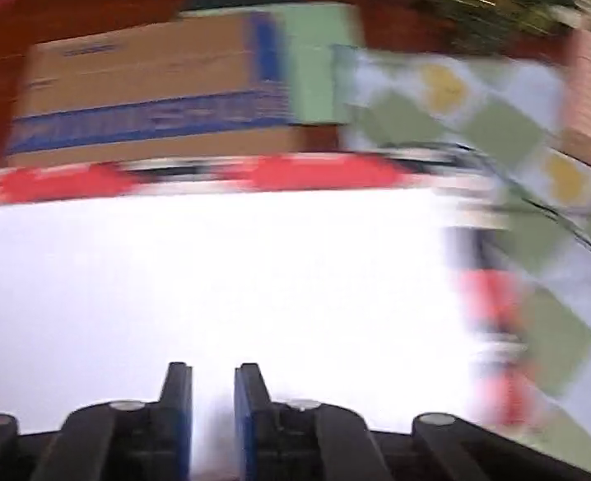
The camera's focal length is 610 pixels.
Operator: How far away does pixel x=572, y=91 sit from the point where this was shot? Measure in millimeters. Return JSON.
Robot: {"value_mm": 966}
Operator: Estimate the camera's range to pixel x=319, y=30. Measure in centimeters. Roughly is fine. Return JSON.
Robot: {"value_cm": 110}
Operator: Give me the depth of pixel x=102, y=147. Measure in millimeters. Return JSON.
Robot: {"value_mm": 953}
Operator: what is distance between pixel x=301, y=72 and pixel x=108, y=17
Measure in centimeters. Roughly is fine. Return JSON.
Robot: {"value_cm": 44}
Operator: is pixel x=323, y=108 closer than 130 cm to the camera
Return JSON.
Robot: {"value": true}
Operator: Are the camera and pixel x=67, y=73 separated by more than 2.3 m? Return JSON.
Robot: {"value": false}
